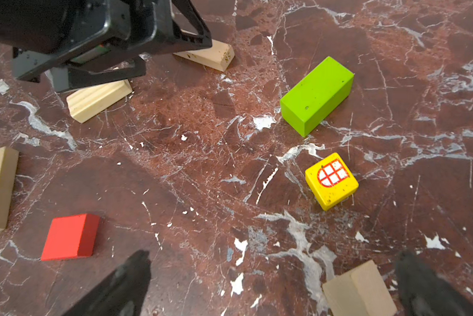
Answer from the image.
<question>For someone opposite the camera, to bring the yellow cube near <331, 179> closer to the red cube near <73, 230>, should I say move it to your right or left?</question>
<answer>right</answer>
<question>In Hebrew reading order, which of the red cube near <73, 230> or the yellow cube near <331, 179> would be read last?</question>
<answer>the red cube</answer>
